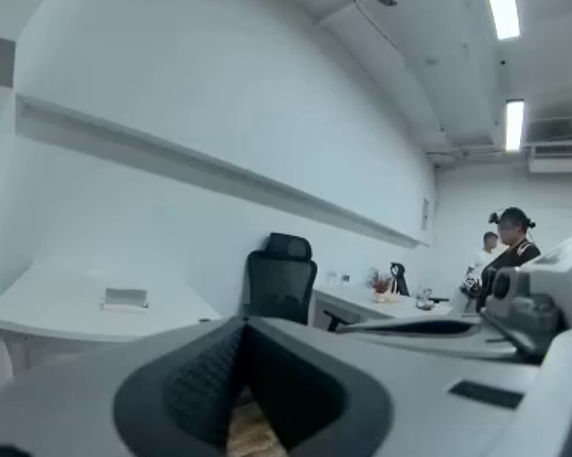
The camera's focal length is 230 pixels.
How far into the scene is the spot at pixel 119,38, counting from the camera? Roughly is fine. 0.67 m.
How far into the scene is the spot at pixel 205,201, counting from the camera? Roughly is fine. 1.25 m.
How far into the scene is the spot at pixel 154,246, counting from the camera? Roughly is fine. 1.08 m.
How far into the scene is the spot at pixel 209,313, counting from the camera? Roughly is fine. 0.89 m.
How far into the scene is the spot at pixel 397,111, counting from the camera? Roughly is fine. 2.84 m.
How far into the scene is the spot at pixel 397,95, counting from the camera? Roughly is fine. 2.58 m.
